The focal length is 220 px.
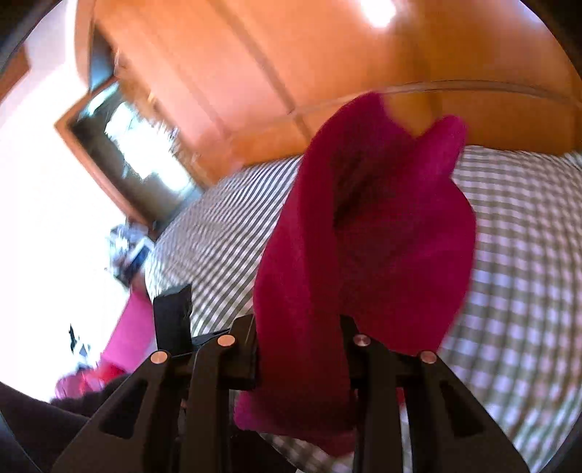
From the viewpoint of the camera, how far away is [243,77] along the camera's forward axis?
518 millimetres

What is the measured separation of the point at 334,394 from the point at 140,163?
3.397 metres

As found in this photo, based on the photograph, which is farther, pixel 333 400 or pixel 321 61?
pixel 321 61

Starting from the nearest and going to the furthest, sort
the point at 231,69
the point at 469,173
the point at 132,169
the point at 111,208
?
the point at 469,173, the point at 231,69, the point at 111,208, the point at 132,169

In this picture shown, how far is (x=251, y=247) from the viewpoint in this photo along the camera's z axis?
1.481 feet

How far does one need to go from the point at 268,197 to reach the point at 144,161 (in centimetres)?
289.1

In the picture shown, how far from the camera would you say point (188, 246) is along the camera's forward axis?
58.5cm

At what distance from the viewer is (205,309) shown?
37.2 cm

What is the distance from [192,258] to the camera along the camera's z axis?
1.730 ft

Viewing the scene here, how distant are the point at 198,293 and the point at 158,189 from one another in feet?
9.723

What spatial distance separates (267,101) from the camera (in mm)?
564

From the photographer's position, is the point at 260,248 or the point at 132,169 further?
the point at 132,169

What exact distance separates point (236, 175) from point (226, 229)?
1.288 feet

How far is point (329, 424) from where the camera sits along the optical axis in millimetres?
64

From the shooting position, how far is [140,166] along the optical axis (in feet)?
8.211

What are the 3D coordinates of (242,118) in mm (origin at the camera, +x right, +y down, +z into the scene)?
(-160, -422, 662)

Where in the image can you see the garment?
[364, 247]

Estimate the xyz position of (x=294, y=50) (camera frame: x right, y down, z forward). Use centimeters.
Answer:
(1.3, -45.7, 38.6)
